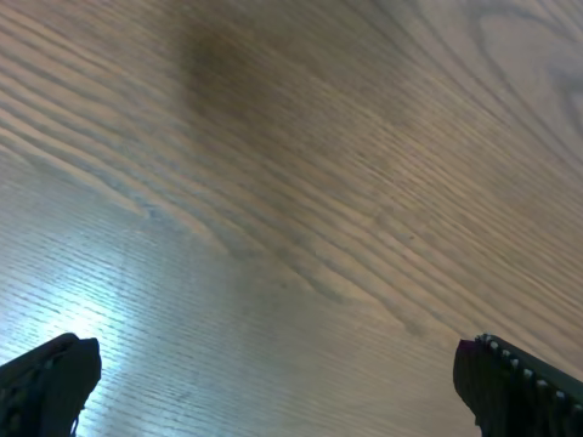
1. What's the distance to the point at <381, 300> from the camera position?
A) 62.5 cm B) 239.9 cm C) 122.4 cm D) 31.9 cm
D
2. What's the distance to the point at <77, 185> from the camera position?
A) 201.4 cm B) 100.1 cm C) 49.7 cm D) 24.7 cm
D
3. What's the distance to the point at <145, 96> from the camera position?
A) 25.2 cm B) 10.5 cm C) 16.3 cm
A
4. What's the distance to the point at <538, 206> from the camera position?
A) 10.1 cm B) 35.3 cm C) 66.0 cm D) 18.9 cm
B
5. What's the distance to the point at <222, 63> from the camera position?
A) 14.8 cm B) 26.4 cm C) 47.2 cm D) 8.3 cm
B
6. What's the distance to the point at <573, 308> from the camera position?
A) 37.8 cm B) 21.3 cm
A
